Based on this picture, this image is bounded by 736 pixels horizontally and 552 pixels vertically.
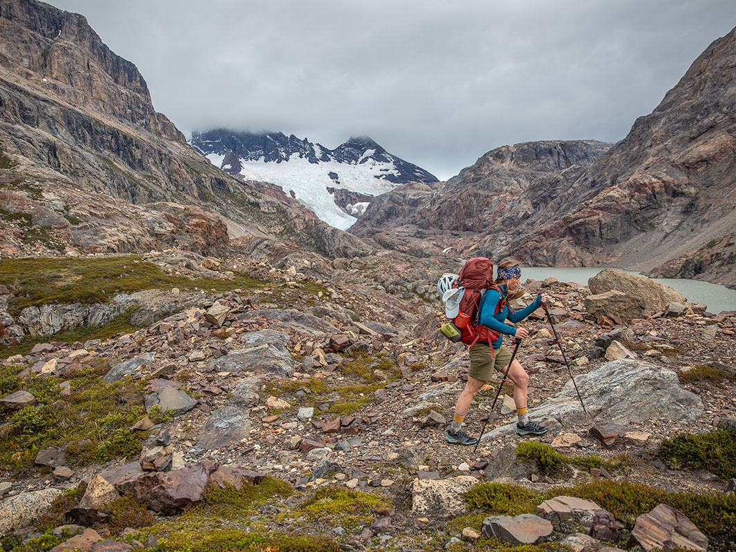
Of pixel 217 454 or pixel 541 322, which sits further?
pixel 541 322

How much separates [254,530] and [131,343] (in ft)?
47.7

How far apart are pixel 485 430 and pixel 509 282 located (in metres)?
3.55

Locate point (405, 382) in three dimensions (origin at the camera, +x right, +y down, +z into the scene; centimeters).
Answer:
(137, 390, 1277)

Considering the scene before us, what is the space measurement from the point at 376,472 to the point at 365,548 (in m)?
2.30

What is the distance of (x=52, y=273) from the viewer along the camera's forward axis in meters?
28.3

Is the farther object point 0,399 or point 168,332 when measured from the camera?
point 168,332

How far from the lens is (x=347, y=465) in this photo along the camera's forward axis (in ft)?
24.4

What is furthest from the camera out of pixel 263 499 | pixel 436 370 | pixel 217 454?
pixel 436 370

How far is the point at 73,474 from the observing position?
25.6 ft

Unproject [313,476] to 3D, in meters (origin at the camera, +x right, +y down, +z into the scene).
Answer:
(-1.13, 4.13, 7.16)

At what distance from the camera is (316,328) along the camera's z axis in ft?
68.6

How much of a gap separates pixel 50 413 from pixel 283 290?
64.0 ft

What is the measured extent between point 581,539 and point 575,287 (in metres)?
20.8

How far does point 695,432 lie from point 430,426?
510 cm

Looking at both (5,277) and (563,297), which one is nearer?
(563,297)

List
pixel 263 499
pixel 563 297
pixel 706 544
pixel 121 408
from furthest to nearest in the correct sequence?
1. pixel 563 297
2. pixel 121 408
3. pixel 263 499
4. pixel 706 544

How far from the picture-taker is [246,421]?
32.9 ft

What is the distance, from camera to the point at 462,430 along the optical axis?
27.7 feet

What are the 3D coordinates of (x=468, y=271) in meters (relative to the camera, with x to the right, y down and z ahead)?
(2.25, -0.09, 7.90)

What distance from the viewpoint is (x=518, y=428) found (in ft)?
25.2

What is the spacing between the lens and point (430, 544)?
480 centimetres

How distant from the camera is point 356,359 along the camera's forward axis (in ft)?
53.2
